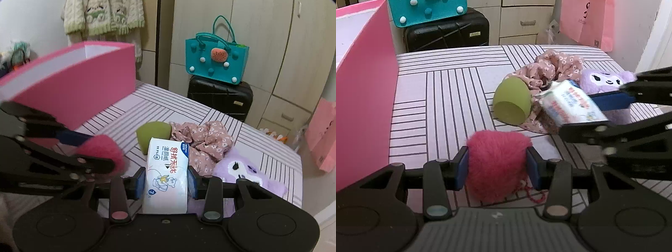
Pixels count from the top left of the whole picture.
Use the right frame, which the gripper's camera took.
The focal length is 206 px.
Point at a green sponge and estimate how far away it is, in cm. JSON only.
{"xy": [511, 104], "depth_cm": 19.2}
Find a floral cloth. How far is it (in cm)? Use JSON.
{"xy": [554, 69], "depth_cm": 23.1}
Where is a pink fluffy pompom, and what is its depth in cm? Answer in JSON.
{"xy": [498, 165], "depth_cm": 13.7}
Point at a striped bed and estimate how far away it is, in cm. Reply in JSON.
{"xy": [450, 88], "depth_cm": 24.6}
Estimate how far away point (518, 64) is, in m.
0.30
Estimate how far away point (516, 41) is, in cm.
114.0
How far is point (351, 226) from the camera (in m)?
0.04
